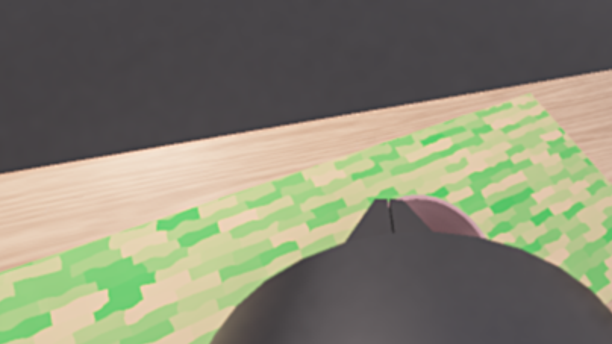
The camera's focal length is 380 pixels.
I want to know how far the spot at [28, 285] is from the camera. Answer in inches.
10.7 in
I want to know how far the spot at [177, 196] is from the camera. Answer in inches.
12.3 in
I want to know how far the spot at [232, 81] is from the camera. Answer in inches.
53.6 in
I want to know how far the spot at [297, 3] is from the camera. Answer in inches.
63.7 in
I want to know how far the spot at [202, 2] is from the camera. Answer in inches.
61.0 in
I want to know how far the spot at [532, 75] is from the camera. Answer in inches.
61.7 in
